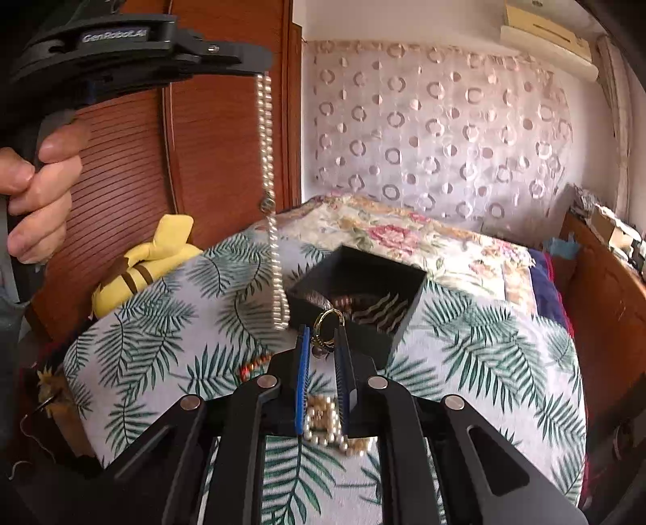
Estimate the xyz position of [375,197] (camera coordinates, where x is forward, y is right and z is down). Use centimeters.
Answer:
(212.6, 47.7, -67.2)

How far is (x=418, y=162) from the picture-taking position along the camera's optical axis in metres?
1.781

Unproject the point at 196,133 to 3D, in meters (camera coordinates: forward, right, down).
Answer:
(0.774, -0.491, -0.546)

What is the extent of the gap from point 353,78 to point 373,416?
2.324m

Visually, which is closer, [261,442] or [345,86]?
[261,442]

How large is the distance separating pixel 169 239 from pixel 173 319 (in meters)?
0.393

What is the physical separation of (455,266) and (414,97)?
147.9cm

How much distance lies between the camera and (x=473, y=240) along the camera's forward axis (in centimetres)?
113.7

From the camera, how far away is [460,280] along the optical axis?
2.777 ft

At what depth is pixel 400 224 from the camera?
1.275 m

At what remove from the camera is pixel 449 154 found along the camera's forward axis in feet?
5.301

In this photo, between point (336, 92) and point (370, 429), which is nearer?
point (370, 429)

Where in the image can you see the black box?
(408, 319)

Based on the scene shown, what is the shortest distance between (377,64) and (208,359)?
2.271m

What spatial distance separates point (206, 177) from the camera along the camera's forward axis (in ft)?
2.974

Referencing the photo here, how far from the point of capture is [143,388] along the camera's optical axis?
0.203 m

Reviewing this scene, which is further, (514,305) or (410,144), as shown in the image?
(410,144)

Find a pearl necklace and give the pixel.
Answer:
[269, 194]

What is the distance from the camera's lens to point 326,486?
0.473 ft

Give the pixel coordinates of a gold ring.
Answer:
[328,321]
